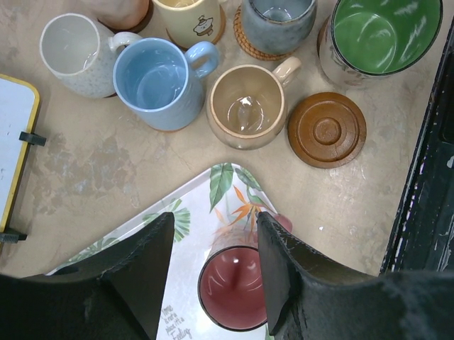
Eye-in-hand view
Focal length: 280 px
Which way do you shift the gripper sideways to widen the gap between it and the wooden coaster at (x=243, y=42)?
left
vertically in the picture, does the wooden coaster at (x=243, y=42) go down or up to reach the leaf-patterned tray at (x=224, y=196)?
down
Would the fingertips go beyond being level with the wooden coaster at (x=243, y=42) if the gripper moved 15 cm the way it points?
no
